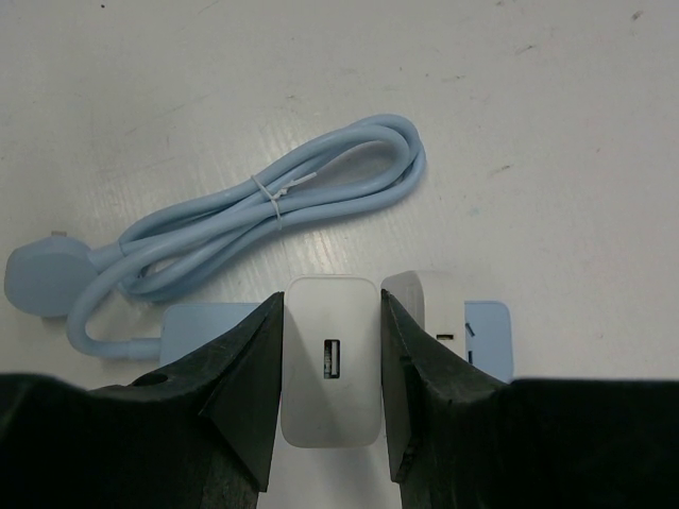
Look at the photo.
Is it the case that the white USB charger at column 330, row 393 is closer to the camera than the blue socket block at column 490, row 337? Yes or no?
yes

Camera-to-spot at pixel column 313, row 158 range, in millimeters? A rough figure will do. Number only.
217

Is the spot at pixel column 606, row 325 more in the foreground than the spot at pixel column 435, row 304? Yes or no?
no

Compute the depth of the spot at pixel column 572, row 68 in camera coordinates. Report lengths in millimeters. A rough figure will do. Number only.
266

How far is the spot at pixel column 435, row 312 from where the picture was taken, in millimeters? A rough figure will do. Number only.
152

I want to know how far the spot at pixel column 536, row 97 is from the camera. Report lengths in millimeters. A rough figure will do. Number only.
261

depth from camera for the spot at pixel column 122, row 379
Report lengths in millimeters. A rough figure will do. Number only.
213

Judging from the image, how far is the blue socket block at column 490, row 337 from the spot at pixel column 313, row 158, in millimeters? A rough figure will do. Number only.
134

